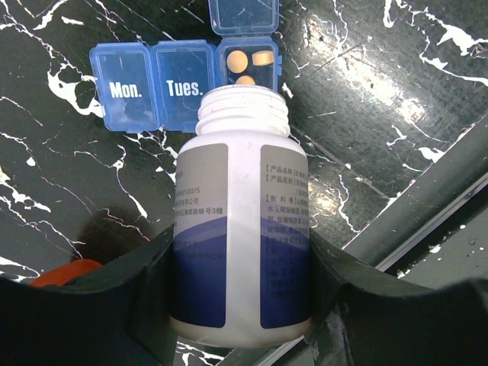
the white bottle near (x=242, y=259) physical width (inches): 1.8
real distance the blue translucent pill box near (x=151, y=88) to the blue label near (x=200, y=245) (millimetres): 83
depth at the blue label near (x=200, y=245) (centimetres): 9.2
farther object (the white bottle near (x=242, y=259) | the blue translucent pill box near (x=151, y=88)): blue translucent pill box
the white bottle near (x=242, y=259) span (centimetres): 8.3
